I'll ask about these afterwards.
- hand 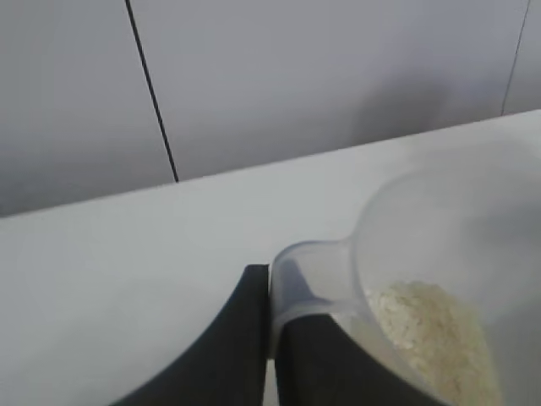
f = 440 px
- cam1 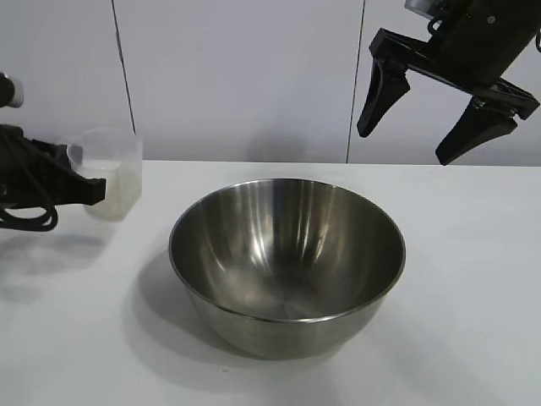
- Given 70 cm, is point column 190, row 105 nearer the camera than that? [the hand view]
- yes
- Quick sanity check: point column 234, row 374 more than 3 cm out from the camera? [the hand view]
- yes
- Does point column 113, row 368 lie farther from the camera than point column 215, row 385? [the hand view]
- yes
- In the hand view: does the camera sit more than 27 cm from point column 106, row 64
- yes
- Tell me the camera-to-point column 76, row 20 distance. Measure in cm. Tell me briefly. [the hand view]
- The distance from the camera to point column 76, row 20 is 38.1 cm.
